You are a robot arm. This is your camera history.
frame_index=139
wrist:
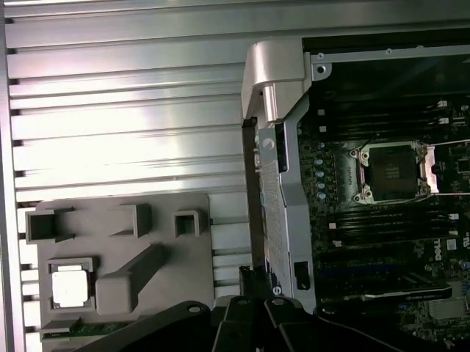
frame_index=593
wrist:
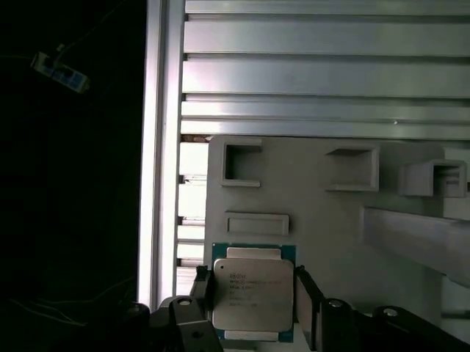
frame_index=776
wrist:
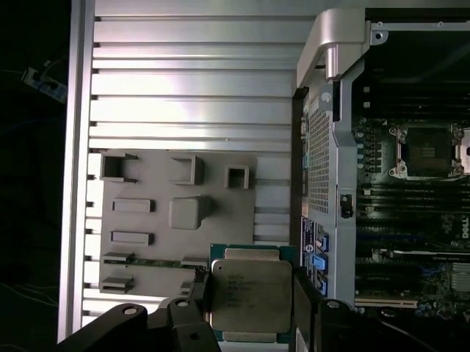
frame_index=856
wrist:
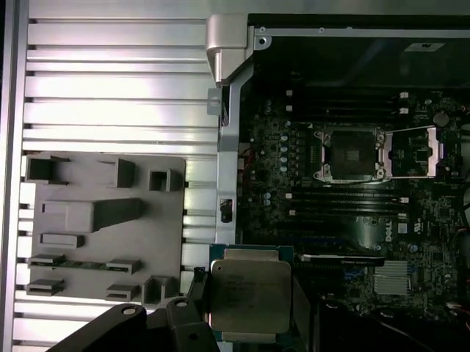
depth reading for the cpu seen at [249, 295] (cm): 15.1
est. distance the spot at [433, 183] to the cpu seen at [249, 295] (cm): 34.8
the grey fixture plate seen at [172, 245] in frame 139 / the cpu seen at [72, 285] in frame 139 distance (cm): 12.7
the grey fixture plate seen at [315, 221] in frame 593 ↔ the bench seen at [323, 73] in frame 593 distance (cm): 14.0
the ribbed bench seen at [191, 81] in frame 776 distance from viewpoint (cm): 42.3
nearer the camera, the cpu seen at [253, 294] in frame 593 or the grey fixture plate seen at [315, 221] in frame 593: cpu
